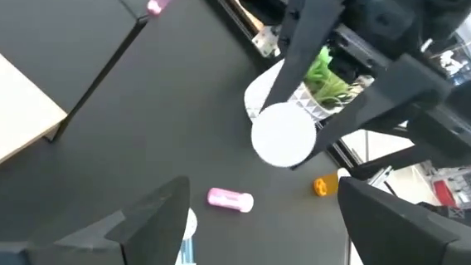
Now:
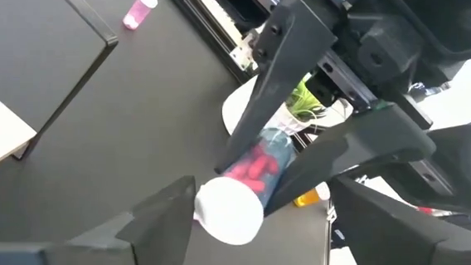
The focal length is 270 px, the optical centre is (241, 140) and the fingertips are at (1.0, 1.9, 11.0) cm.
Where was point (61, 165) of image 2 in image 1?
[90, 148]
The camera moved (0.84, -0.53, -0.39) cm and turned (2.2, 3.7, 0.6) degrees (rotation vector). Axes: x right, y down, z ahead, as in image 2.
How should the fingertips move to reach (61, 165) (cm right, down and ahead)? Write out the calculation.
Match in image 1: (90, 148)
Lens distortion: small
Without the rotation = (90, 148) rotated by (-2.2, -3.7, -0.6) degrees = (66, 161)
Parallax in x = 66 - 61 = 5 px, too small to triangulate
Depth by eye: about 27.3 cm
Right of the camera: about -18.4 cm
Down from the camera: about 2.6 cm
Offset = (right, down, depth) - fingertips = (-18.4, 2.6, 27.3) - (1.0, 1.9, 11.0) = (-19.4, 0.7, 16.3) cm
Between the fingers? no
